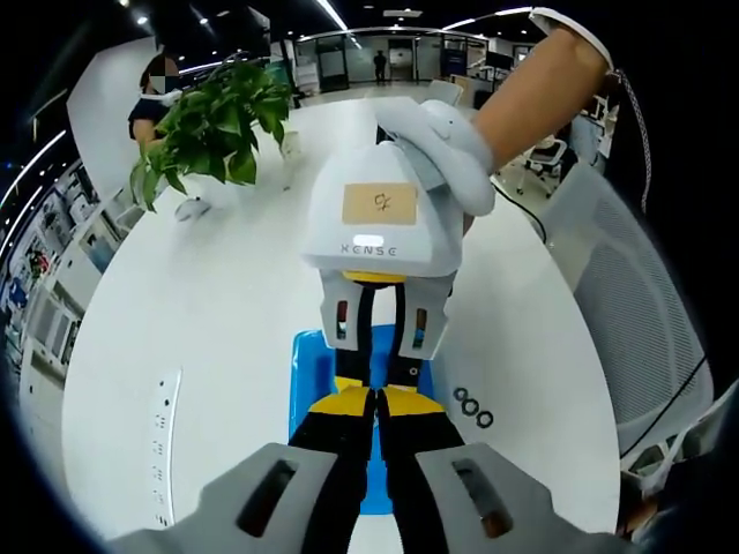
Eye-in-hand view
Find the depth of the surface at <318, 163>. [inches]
23.0
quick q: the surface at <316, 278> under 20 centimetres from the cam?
No.
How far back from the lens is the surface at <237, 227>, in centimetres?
43.2
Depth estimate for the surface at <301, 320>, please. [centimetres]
29.1
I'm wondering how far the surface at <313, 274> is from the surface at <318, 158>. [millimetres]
427
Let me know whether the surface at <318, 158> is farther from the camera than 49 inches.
No.
